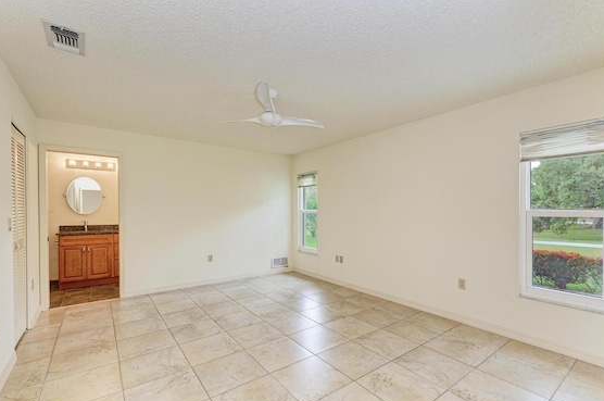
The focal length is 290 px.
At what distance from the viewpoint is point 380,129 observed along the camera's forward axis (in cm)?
408

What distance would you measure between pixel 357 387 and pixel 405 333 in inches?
43.9

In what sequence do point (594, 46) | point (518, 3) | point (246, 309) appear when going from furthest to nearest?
1. point (246, 309)
2. point (594, 46)
3. point (518, 3)

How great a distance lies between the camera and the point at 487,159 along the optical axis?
300 cm

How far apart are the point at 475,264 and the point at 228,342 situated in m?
2.68

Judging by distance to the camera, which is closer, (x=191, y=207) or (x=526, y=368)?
(x=526, y=368)

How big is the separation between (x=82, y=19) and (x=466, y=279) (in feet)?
12.9

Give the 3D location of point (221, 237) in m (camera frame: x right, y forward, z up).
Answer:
(-1.40, 5.01, -0.65)

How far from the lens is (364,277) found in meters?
4.33

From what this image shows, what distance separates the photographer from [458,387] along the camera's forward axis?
78.2 inches

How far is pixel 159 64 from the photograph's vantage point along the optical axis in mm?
2317

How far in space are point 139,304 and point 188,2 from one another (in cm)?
362

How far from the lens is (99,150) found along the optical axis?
404 centimetres

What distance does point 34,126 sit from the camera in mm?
3507

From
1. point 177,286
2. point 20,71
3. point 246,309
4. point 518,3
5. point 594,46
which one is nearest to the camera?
point 518,3

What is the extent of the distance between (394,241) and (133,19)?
3540 mm

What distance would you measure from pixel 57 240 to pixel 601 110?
282 inches

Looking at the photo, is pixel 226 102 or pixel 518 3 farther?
pixel 226 102

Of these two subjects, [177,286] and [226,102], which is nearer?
[226,102]

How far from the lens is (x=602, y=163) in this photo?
7.80 feet

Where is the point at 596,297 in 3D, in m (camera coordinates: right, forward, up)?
(2.47, 2.35, -0.81)

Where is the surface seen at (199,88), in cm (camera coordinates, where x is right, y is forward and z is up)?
(-95, 274, 104)

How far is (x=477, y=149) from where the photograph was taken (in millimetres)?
3083
